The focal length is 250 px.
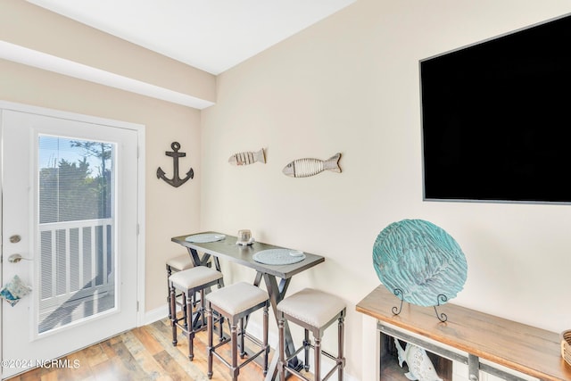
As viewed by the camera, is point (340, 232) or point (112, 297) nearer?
point (340, 232)

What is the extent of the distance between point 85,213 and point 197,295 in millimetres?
1475

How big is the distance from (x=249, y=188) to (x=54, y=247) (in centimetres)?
175

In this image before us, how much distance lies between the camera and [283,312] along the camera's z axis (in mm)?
1701

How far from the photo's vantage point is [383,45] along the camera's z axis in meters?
1.65

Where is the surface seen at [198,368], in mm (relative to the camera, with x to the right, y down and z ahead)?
(-719, 1468, 2053)

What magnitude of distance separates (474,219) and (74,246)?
10.1 feet

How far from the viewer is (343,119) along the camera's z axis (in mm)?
1839

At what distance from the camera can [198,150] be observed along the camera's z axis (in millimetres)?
3154

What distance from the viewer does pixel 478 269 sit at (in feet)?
4.31

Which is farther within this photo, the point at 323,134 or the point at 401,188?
the point at 323,134

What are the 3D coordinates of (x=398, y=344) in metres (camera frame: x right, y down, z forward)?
(0.58, 0.80, 1.28)

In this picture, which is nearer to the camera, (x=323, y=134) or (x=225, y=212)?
(x=323, y=134)

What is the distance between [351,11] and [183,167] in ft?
7.66

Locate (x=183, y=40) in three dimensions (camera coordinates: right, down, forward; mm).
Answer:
(-922, -1352, 2240)

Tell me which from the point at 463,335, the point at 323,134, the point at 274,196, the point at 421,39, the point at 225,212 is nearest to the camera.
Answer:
the point at 463,335

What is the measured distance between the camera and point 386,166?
1.63 meters

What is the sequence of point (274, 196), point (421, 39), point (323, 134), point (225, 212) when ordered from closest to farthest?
point (421, 39) < point (323, 134) < point (274, 196) < point (225, 212)

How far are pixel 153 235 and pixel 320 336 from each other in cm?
211

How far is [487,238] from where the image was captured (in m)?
1.29

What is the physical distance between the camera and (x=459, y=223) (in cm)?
138

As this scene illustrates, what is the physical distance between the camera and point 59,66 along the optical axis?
2027mm

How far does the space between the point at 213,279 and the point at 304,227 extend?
1006 mm
